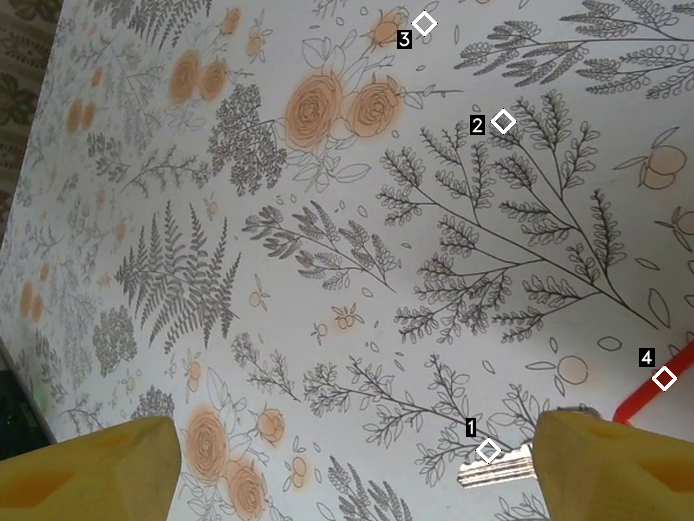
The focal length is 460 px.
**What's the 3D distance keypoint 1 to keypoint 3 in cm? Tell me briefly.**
Measured point to point, keypoint 1 and keypoint 3 are 17.6cm apart.

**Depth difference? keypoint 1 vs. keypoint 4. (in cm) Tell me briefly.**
Relative to the camera, keypoint 1 is deeper than keypoint 4 by 3.0cm.

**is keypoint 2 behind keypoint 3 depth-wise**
no

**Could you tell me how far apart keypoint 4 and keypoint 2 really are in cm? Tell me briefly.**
distance from keypoint 4 to keypoint 2 is roughly 10.0cm

